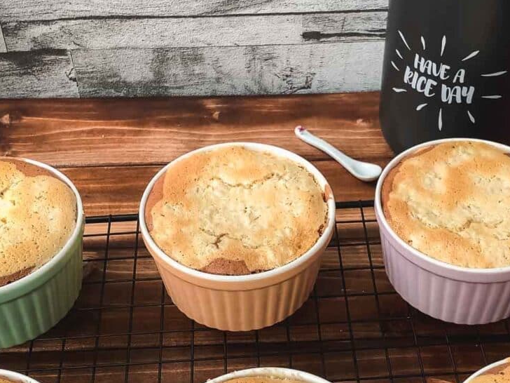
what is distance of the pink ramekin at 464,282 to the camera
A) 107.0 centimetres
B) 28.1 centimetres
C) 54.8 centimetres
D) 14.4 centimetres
C
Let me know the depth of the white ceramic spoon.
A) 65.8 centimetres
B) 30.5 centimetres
A
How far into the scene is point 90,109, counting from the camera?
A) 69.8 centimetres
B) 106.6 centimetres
A
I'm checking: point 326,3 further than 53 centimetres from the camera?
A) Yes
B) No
A
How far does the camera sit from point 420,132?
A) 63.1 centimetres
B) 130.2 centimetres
A
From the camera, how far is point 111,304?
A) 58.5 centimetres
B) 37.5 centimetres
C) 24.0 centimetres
A
